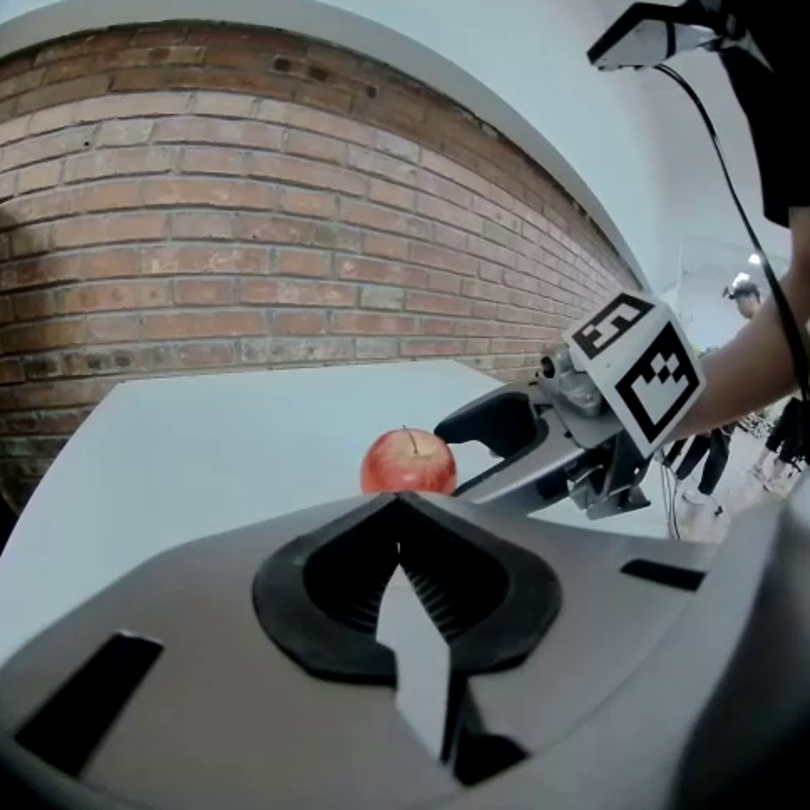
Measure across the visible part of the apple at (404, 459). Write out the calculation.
Real span: about 7.1 cm
Endpoints: (364, 459), (454, 461)
Span in the image = sqrt((454 - 364)^2 + (461 - 459)^2) = 90 px
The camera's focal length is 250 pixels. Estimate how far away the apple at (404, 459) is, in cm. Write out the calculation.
Depth = focal length * real span / span in the image = 250 * 7.1 / 90 = 19.7 cm
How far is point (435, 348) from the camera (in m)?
0.713
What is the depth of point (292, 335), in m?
0.495
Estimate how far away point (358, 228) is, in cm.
48.6
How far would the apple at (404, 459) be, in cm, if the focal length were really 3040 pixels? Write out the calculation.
Depth = focal length * real span / span in the image = 3040 * 7.1 / 90 = 239.8 cm
